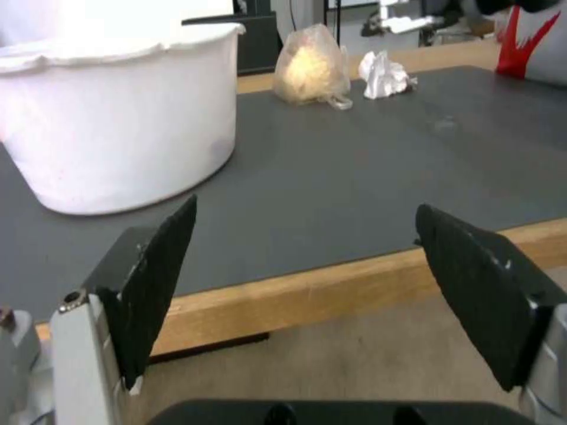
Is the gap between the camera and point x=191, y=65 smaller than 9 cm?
No
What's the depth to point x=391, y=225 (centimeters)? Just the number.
19.3
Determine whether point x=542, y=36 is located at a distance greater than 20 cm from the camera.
Yes
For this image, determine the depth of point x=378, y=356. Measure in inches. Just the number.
41.7
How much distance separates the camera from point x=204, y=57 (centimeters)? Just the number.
21.0
